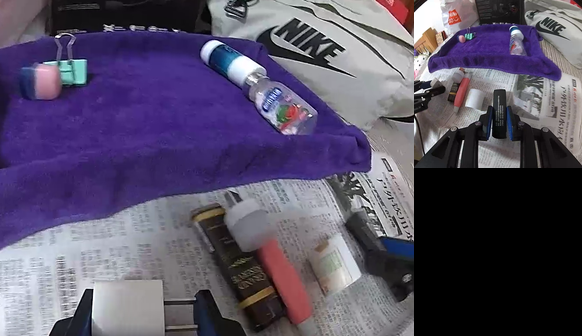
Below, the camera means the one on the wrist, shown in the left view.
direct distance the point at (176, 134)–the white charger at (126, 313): 15 cm
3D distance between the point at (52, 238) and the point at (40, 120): 11 cm
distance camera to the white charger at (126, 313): 8 cm
